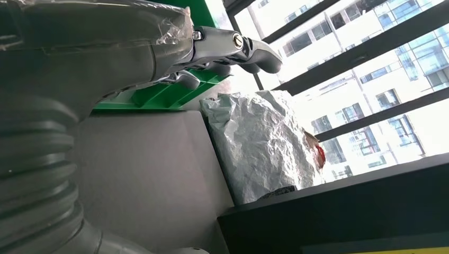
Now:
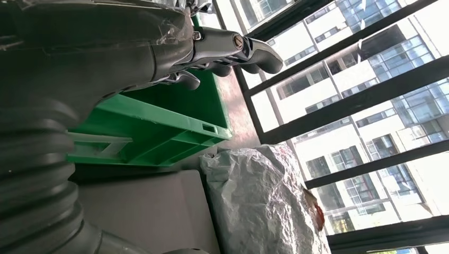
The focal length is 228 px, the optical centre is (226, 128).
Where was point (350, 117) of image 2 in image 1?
[352, 72]
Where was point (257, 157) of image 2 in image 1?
[257, 100]
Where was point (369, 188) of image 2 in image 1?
[371, 144]
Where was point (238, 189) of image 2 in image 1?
[240, 128]
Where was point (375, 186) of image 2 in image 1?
[377, 140]
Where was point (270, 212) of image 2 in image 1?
[272, 149]
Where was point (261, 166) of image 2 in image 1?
[262, 108]
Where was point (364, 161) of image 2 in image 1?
[366, 115]
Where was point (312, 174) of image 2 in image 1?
[315, 132]
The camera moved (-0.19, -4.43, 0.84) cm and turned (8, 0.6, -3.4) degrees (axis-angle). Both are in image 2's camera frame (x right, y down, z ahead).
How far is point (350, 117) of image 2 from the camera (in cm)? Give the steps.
In image 1: (352, 72)
Lens distortion: small
Corrected for the turn = (352, 72) rotated by (-8, -0.6, 3.4) degrees = (348, 112)
Parallax in y = 112 - 117 = -5 px, too small to triangulate
Estimated depth ~ 248.7 cm
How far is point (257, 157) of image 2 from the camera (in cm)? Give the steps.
In image 1: (257, 100)
Lens distortion: small
Corrected for the turn = (257, 100) rotated by (-8, -0.6, 3.4) degrees = (255, 134)
Parallax in y = 134 - 157 = -23 px
Pixels from centre = 134 - 128 = 6 px
Depth = (focal length * move down - pixels from centre * move ahead) / parallax = (228 * (-4.43) - 6 * 0.84) / (-23) = (-1010.04 - 5.04) / (-23) = -1015.08 / (-23) = 44.1 cm
